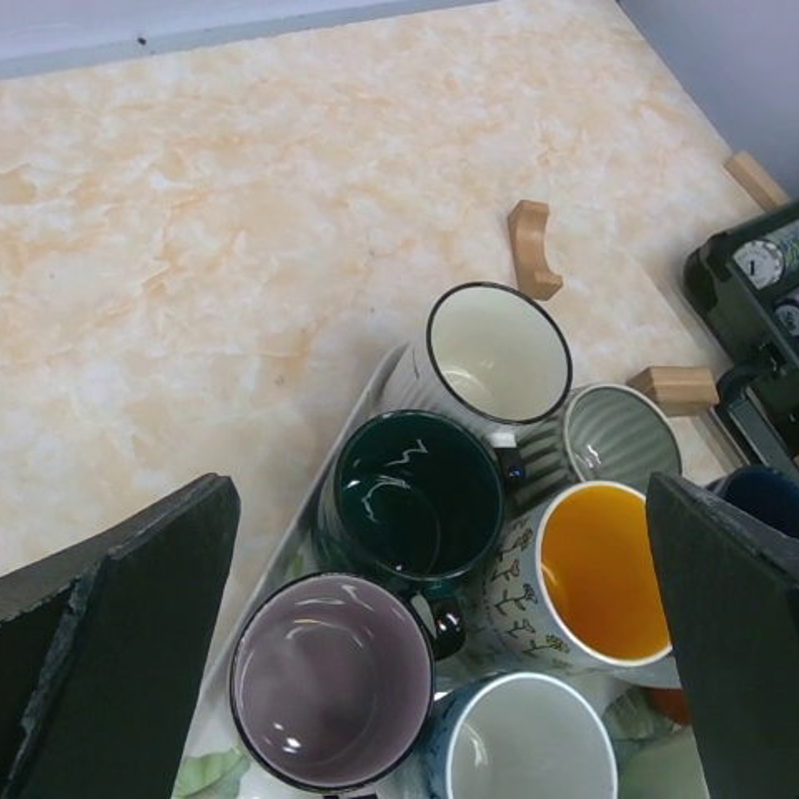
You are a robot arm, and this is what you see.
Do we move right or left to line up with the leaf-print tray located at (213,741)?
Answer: Left.
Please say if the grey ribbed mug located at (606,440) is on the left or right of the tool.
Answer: Right.
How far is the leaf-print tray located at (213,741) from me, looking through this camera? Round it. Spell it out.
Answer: Thirty-six centimetres.
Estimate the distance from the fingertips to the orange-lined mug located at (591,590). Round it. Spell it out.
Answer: Twenty-six centimetres.
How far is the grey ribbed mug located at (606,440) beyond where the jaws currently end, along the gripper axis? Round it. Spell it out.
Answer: Twenty centimetres.
